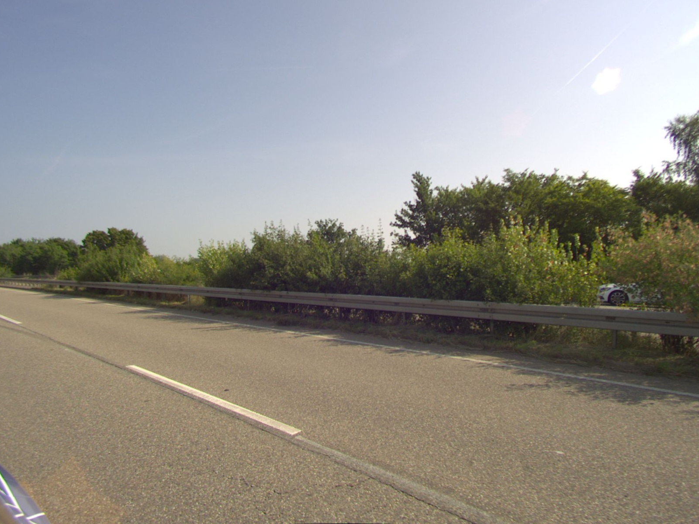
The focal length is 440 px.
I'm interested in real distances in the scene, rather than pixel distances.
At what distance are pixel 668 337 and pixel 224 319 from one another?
10.1 meters

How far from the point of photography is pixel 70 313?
1496 cm

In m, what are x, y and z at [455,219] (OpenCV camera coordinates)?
(7.97, -3.13, 32.95)

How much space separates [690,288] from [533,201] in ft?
86.7

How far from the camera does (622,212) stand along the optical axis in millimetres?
23172

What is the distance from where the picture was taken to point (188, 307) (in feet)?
50.3

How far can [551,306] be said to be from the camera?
7.77 meters

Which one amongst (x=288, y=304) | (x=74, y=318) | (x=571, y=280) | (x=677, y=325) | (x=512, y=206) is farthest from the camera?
(x=512, y=206)

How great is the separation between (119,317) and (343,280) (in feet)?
26.0

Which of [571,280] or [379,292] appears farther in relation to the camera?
[379,292]

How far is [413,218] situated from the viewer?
35.6 m

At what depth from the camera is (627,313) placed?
20.7ft

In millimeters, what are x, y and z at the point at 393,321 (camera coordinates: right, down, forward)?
(1019, 1356, 10211)

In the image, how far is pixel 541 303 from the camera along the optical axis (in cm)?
753

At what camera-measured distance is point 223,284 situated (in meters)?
14.3

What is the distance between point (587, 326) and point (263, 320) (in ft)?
25.2

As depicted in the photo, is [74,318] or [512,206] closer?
[74,318]

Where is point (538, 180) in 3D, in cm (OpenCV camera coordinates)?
(1345, -562, 3113)

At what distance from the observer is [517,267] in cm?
862

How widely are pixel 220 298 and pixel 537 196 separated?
24659 mm

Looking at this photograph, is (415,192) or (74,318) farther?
(415,192)

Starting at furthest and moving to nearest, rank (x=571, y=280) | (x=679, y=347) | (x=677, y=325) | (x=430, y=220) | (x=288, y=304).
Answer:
(x=430, y=220), (x=288, y=304), (x=571, y=280), (x=679, y=347), (x=677, y=325)

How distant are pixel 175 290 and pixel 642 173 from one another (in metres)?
27.7
